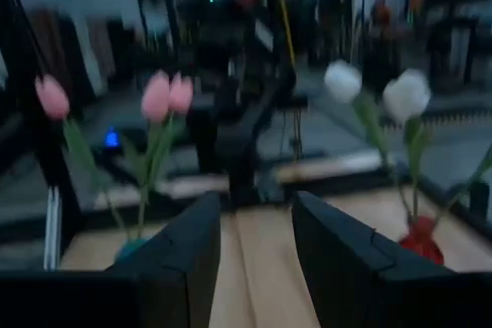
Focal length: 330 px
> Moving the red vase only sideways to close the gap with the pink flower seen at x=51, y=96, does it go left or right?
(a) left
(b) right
a
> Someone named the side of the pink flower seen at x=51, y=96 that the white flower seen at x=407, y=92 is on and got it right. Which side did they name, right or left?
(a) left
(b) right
b
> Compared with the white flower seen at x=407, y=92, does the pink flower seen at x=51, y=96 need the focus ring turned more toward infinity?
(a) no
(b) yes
b
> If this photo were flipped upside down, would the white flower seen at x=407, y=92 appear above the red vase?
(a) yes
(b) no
b
